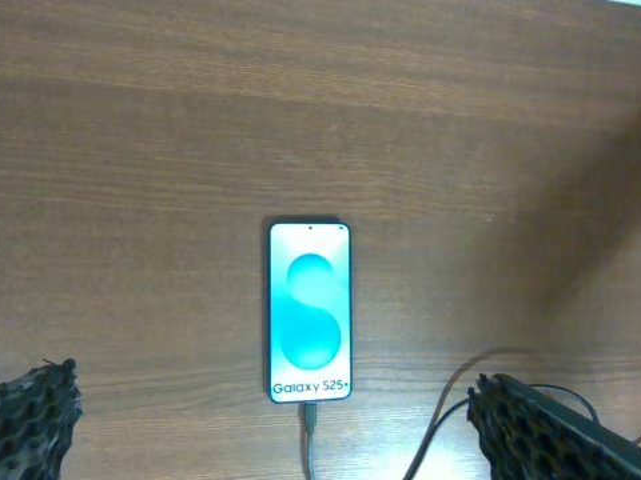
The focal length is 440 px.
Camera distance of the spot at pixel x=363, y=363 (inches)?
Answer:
16.1 in
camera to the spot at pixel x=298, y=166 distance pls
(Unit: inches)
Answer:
15.8 in
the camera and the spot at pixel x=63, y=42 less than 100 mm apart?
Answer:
no
